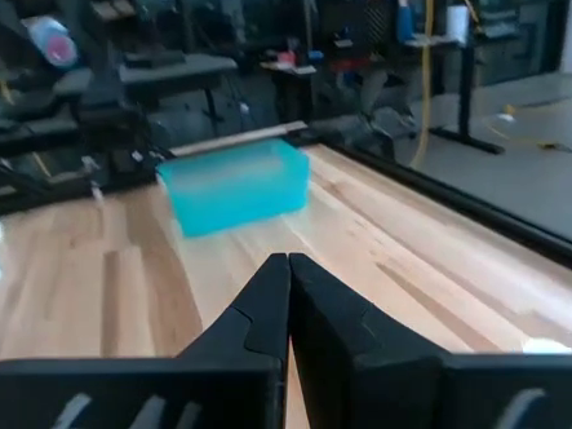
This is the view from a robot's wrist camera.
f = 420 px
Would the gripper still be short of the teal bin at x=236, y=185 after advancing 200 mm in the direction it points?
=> yes
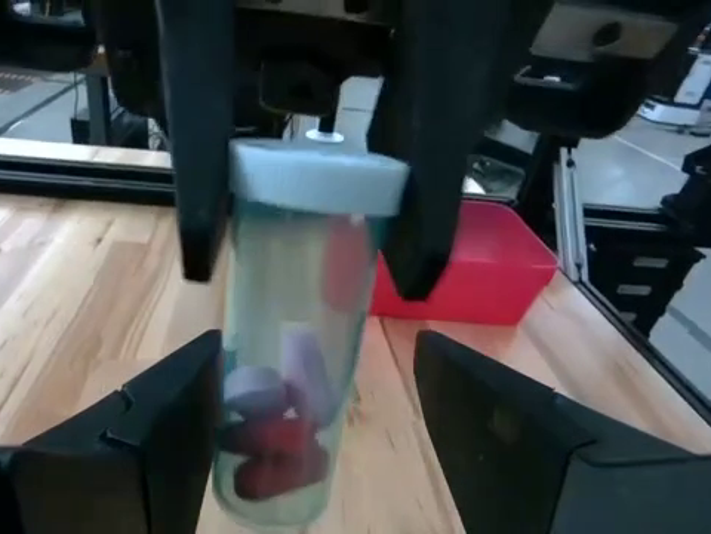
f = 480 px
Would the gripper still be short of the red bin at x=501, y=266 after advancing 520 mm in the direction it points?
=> no
